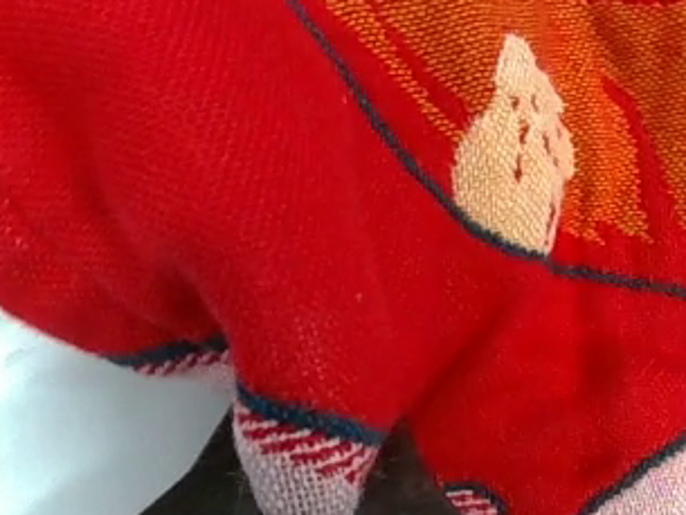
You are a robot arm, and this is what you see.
**Question:** The cloth @ 302,491 is how far from pixel 64,95? Roughly is fine. Say it as you would aloud.
**Answer:** six centimetres

**Question:** camera to the cloth @ 302,491 distance pls
Roughly is fine. Say it as you would aloud.
**Answer:** ten centimetres

**Question:** Determine whether pixel 466,342 is positioned at a distance of less than 6 centimetres from the camera. Return a boolean.
**Answer:** false

**Question:** pixel 610,28 or pixel 414,507 nearer to camera
**Answer:** pixel 414,507

**Question:** Work out how much farther pixel 648,302 lies from the camera than pixel 64,95 does. Roughly is fine. Say it as you would aloud.
**Answer:** four centimetres

**Question:** What distance is there between pixel 610,28 and pixel 414,507? Roughly is fine. Say it as you would aloud.
**Answer:** ten centimetres

